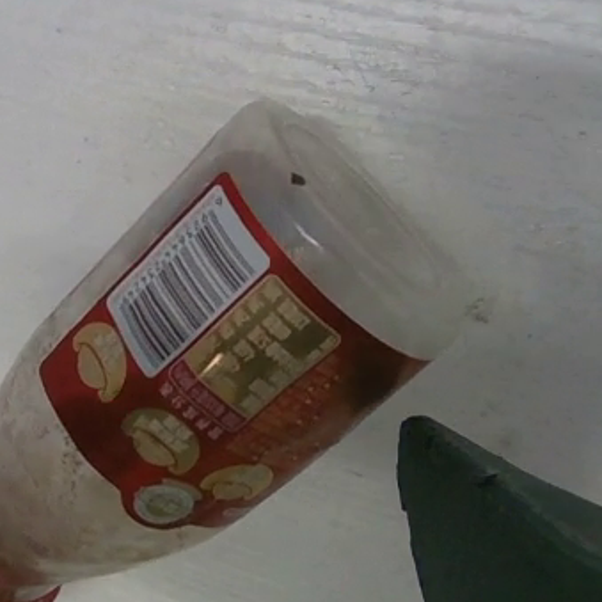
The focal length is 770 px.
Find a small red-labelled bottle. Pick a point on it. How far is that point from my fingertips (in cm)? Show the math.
Where the fingertips would meet: at (168, 429), depth ≈ 14.9 cm
Small red-labelled bottle: at (274, 297), depth ≈ 12.2 cm
Forward = object depth − fingertip depth = 12.2 − 14.9 = -2.7 cm
Right of the fingertips ≈ 1.8 cm
Down from the fingertips ≈ -2.4 cm
Distance = √(forward² + right² + down²) = √((-2.7)² + 1.8² + (-2.4)²) = 4.0 cm
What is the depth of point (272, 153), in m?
0.127
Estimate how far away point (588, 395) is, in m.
0.162
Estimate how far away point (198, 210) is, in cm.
12.9
